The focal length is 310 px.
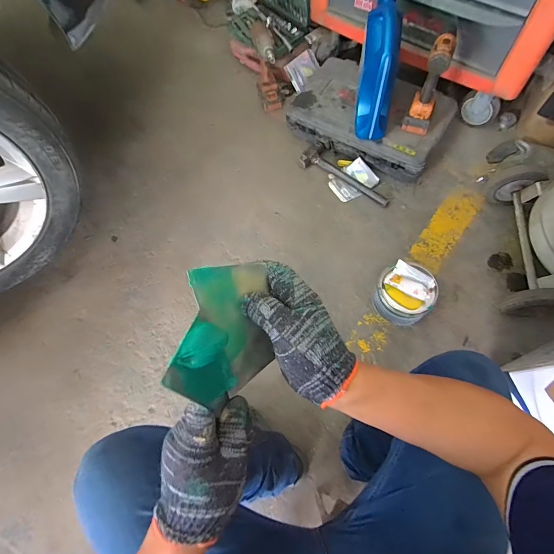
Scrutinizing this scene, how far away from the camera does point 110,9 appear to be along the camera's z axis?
138.8 centimetres

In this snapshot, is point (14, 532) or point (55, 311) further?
point (55, 311)

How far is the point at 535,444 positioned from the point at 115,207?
1172 millimetres

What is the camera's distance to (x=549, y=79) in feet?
3.00

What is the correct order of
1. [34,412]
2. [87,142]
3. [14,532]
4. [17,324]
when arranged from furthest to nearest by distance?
[87,142], [17,324], [34,412], [14,532]

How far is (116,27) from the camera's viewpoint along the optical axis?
1378 millimetres

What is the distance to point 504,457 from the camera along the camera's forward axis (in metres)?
0.27

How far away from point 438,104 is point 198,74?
92.0 centimetres

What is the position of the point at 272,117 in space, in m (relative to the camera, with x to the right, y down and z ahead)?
(-0.014, -0.595, 1.199)

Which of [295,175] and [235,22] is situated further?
[235,22]

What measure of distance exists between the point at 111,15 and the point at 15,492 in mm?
1721

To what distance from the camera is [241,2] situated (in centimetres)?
131.6

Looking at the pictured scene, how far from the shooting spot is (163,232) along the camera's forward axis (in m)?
1.04

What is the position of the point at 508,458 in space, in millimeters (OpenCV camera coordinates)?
(212, 166, 271)

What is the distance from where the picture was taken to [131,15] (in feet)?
4.59

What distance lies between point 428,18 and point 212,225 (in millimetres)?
870

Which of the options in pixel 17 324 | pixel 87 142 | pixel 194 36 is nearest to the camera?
pixel 17 324

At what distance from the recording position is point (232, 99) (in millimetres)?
1235

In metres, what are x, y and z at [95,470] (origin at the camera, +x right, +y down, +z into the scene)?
(-0.238, 0.256, 0.417)

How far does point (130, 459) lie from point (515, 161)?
1338 mm

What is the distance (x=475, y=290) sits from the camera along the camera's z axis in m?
0.87

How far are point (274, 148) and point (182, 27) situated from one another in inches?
30.29

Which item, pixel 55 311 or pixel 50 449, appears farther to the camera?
pixel 55 311
